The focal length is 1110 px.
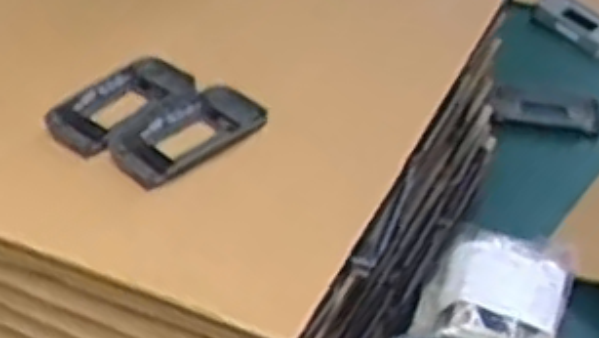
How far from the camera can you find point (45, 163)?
524 mm

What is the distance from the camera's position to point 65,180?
0.514 meters

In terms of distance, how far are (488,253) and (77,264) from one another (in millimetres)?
239

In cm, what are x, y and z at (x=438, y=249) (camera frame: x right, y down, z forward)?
(7.8, 4.5, 62.9)

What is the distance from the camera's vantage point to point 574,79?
0.768 metres

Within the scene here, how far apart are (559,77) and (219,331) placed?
15.58 inches

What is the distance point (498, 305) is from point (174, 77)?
0.673ft

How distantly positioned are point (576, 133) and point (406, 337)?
22.7 centimetres

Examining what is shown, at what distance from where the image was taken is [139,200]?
0.504m

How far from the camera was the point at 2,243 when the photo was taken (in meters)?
0.486

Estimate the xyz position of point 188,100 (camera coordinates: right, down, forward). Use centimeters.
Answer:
(-5.5, -3.4, 54.5)

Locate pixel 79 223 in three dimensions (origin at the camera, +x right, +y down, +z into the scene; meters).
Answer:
(-0.097, 0.024, 0.490)

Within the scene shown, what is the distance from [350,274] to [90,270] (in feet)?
0.365

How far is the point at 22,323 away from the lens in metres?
0.511

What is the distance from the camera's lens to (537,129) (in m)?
0.728

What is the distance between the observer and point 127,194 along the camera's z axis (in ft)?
1.657

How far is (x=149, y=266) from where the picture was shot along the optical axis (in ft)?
1.532

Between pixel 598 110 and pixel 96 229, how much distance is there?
0.395 m
